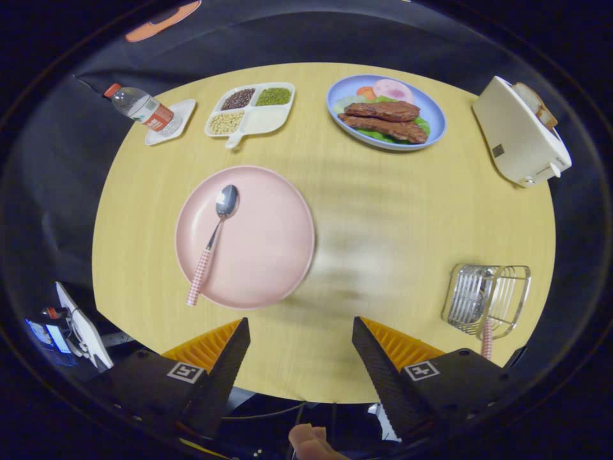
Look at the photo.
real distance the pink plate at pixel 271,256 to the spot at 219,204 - 12.1 cm
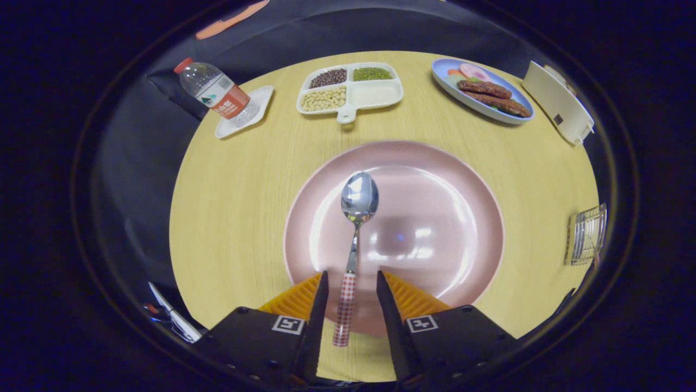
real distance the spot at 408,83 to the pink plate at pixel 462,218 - 27.5 cm
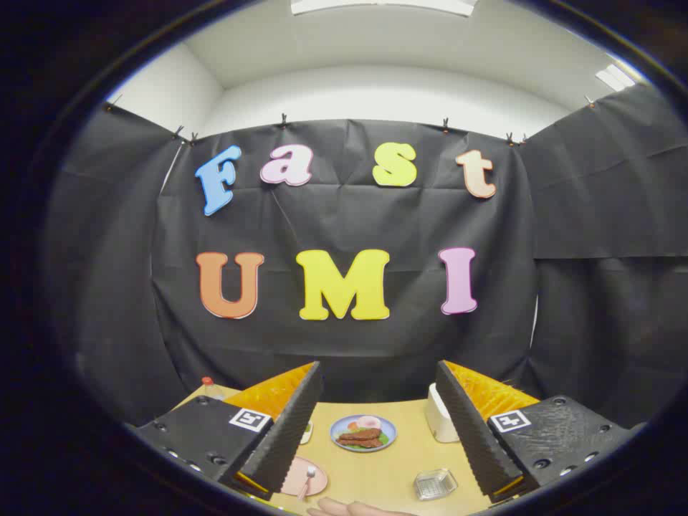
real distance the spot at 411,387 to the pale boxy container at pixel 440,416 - 38.0 cm
